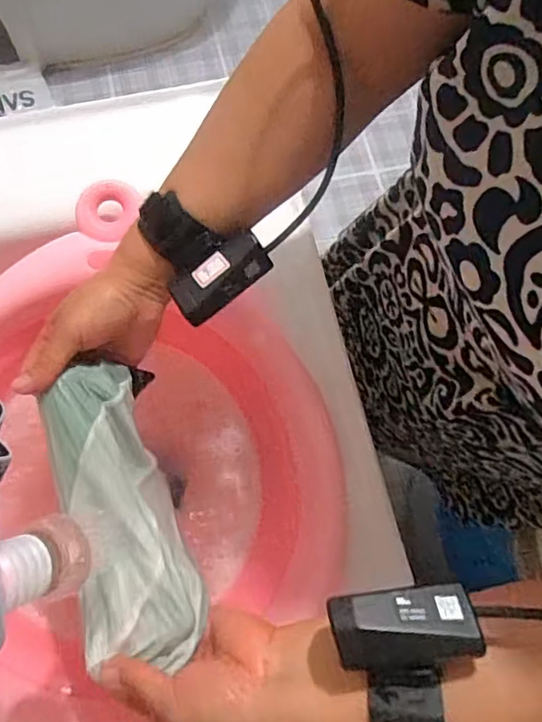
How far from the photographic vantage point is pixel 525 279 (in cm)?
28.3

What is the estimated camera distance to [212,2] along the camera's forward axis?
141.8cm

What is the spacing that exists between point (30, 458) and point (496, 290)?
442 mm

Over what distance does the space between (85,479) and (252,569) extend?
0.627ft

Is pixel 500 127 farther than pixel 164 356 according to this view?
No

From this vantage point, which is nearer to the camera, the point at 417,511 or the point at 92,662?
the point at 92,662

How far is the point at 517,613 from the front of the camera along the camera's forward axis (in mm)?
331

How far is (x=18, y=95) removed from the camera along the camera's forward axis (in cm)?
126.5

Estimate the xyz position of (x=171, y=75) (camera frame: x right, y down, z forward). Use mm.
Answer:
(-270, -763, 1428)

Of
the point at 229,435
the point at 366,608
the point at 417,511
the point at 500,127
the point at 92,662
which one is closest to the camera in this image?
the point at 500,127

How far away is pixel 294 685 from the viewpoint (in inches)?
14.10

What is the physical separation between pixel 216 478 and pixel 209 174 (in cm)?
30.8

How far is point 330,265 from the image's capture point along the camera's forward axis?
2.464ft

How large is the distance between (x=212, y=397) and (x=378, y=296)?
0.626 ft

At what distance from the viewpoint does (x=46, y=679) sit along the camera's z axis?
18.71 inches

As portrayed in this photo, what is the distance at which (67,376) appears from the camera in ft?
1.314

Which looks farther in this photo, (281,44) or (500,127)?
(281,44)

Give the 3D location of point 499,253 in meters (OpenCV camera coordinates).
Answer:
(0.100, -0.053, 0.289)

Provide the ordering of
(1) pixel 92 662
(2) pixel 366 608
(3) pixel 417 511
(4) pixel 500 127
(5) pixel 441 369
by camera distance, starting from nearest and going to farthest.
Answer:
(4) pixel 500 127
(2) pixel 366 608
(1) pixel 92 662
(5) pixel 441 369
(3) pixel 417 511

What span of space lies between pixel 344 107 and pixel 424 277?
0.166 m

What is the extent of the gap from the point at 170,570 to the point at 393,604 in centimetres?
14.9

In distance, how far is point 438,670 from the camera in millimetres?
341

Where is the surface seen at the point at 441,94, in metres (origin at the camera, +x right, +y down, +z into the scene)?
(0.075, -0.125, 0.273)
